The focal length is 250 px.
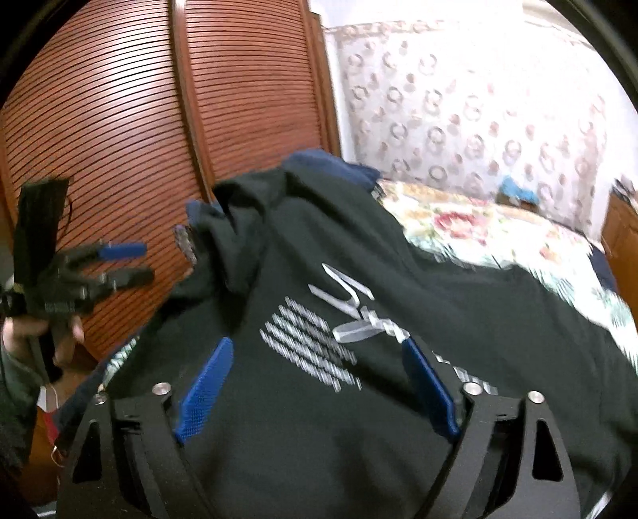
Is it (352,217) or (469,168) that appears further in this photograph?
(469,168)

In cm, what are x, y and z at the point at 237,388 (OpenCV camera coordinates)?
(-7.9, 11.4, 22.0)

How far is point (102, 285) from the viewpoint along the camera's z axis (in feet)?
0.55

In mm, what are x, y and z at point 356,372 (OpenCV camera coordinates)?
(37, 93, 221)

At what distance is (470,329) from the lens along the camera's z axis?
220 mm

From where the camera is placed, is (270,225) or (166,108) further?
(166,108)

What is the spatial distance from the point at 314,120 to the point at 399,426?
1292 mm

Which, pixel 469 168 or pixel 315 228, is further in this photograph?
pixel 469 168

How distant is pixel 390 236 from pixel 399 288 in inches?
4.12

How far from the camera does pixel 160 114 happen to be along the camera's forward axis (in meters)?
0.56

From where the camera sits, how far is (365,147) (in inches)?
78.93

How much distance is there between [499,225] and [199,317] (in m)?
1.19

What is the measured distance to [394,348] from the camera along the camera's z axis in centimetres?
22.3

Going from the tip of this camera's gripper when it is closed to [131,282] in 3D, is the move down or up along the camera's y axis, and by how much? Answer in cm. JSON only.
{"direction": "up", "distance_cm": 2.8}

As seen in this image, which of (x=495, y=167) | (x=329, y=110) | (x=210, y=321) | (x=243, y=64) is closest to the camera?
(x=210, y=321)

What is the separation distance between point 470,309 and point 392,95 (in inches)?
79.77

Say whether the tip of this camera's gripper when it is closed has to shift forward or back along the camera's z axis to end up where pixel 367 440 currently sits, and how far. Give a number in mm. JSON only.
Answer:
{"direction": "forward", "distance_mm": 36}

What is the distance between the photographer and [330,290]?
0.28 m

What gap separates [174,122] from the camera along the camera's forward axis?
61.7 cm

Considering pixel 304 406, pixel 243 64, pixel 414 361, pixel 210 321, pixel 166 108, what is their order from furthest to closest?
pixel 243 64
pixel 166 108
pixel 210 321
pixel 304 406
pixel 414 361

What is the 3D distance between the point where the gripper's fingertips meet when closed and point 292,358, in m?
0.13

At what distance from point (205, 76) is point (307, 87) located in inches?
22.27

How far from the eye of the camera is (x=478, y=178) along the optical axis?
154.6 centimetres

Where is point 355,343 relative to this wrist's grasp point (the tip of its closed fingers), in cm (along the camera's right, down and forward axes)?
(3.7, 3.3, 10.9)

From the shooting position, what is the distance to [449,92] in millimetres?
1295

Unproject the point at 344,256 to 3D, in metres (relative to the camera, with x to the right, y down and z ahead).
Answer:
(0.034, -0.021, 0.302)

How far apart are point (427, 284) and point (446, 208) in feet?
3.24
